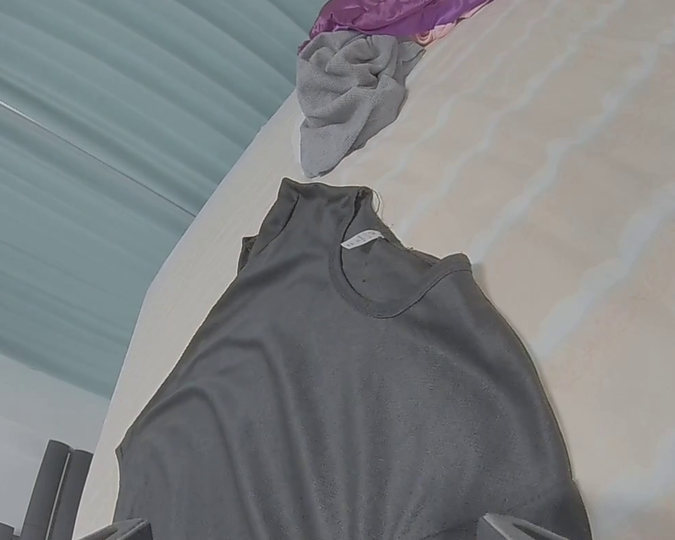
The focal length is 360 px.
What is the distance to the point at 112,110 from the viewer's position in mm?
1397

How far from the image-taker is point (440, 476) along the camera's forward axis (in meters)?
0.147

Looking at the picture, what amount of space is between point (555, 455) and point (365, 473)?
0.103m

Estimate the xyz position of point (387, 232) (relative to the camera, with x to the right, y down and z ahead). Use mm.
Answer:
(42, -32, 305)

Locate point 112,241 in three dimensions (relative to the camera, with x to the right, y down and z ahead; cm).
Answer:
(-118.3, -19.2, 171.0)

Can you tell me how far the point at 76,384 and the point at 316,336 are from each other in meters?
2.748

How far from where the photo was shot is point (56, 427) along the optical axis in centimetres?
183.5

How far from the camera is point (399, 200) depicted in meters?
0.322

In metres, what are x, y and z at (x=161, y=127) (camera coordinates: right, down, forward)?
(-0.770, -0.672, 1.497)

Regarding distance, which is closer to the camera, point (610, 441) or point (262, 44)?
point (610, 441)

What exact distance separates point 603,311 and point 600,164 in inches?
3.74

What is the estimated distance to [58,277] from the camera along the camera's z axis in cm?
172.4

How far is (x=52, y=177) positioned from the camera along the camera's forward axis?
1.457 metres

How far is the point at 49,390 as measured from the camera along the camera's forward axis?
195.3 cm

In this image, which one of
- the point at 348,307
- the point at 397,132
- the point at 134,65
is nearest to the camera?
the point at 348,307

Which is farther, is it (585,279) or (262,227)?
(262,227)

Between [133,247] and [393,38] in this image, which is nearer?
[393,38]

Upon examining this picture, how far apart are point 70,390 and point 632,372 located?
9.649 ft

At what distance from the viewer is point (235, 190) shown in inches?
40.36

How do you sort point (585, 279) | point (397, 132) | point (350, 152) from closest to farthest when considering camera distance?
point (585, 279) < point (397, 132) < point (350, 152)

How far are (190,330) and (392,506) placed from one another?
53.0 centimetres

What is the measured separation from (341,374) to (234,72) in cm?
159.9

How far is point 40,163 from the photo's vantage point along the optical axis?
1.405 meters
